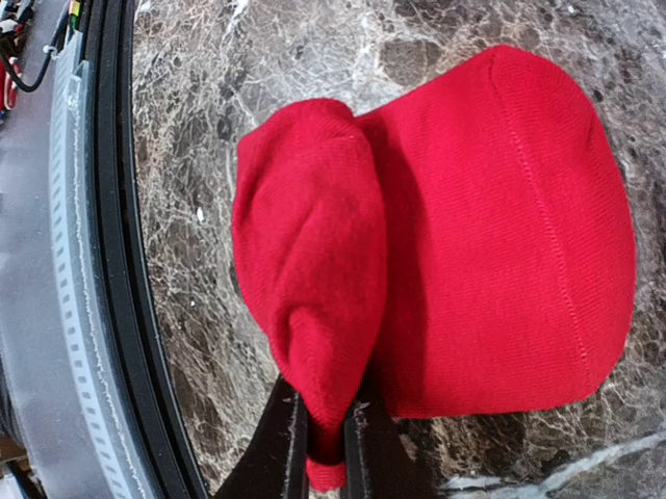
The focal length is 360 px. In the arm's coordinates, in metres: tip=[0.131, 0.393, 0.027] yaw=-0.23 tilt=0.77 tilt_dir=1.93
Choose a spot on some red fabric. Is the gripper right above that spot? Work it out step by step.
Red fabric: at (472, 231)
Going straight down, the gripper lands at: (357, 358)
Gap right in the image ≈ 0.032 m
Gap up in the image ≈ 0.033 m
Image right, in the arm's axes = (cos(yaw), sin(yaw)) = (cos(-0.23), sin(-0.23)) = (0.974, -0.228)
Image up, in the arm's axes = (-sin(yaw), cos(yaw)) = (0.228, 0.974)
Move = gap right × image right + gap up × image up = 0.032 × (0.974, -0.228) + 0.033 × (0.228, 0.974) = (0.039, 0.025) m
New position = tip + move = (0.131, 0.393) + (0.039, 0.025) = (0.170, 0.418) m
Length of the move = √(0.039² + 0.025²) = 0.046 m
Lined up (within 0.02 m)? 0.046 ≥ 0.02, so no
